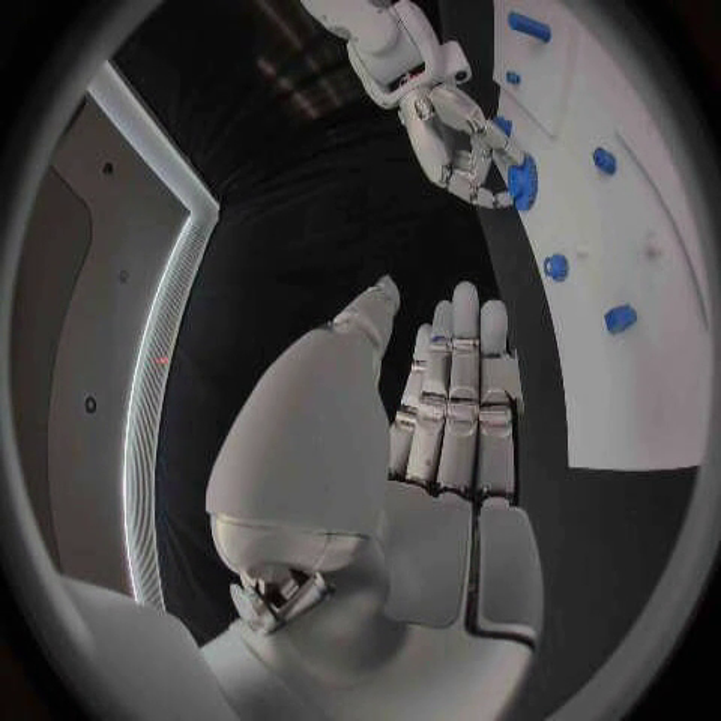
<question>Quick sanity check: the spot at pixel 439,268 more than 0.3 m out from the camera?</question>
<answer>Yep</answer>
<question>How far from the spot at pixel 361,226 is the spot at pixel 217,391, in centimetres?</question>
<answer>Roughly 91.5 cm in a straight line.</answer>
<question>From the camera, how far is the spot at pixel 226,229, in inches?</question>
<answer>It's about 48.2 in away.</answer>
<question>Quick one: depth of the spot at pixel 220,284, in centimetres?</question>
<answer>Looks like 103.4 cm.</answer>
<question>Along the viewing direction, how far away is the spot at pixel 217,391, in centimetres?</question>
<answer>The camera is 81.8 cm from the spot at pixel 217,391.</answer>
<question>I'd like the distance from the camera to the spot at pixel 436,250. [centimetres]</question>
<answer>Estimated at 71.0 cm.</answer>
